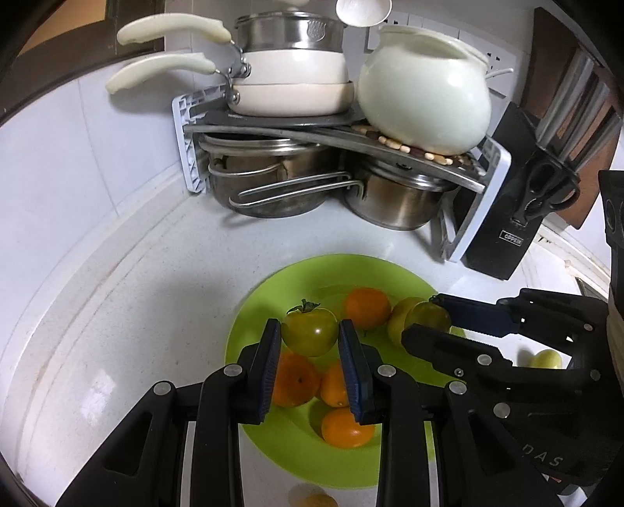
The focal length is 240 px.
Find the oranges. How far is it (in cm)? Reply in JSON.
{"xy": [367, 308], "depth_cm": 19.2}
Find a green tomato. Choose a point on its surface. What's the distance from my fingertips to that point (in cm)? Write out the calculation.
Where the fingertips would meet: pixel (308, 326), depth ≈ 13.1 cm
Green tomato: pixel (309, 332), depth ≈ 11.3 cm
Ahead = object depth − fingertip depth = 11.3 − 13.1 = -1.8 cm
Right of the fingertips ≈ 0.0 cm
Down from the fingertips ≈ -0.2 cm
Total distance = √(ahead² + right² + down²) = √((-1.8)² + 0.0² + (-0.2)²) = 1.8 cm
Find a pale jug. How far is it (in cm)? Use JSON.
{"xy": [425, 94], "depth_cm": 15.3}
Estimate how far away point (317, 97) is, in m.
0.220
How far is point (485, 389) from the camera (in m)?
0.064
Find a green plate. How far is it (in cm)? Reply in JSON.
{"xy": [249, 332], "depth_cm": 19.3}
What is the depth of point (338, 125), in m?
0.229
